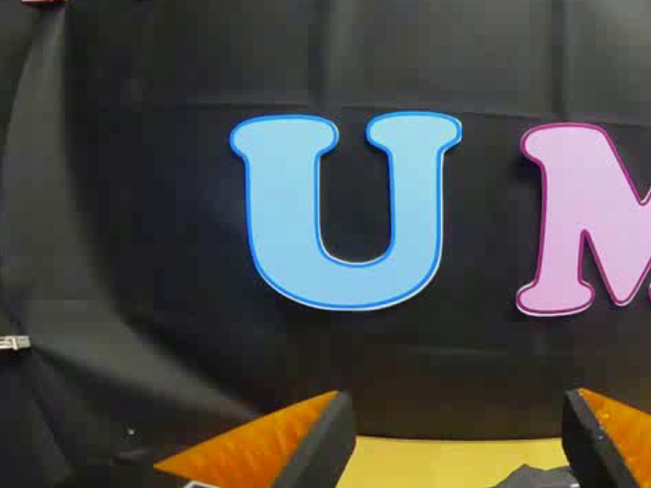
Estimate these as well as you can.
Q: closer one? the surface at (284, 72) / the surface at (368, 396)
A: Between the surface at (284, 72) and the surface at (368, 396), the lens is nearest to the surface at (284, 72).
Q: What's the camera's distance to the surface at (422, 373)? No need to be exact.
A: The camera sees the surface at (422, 373) at a depth of 26 in.
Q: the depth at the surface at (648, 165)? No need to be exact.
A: Seen from the camera, the surface at (648, 165) lies at a depth of 19 in.
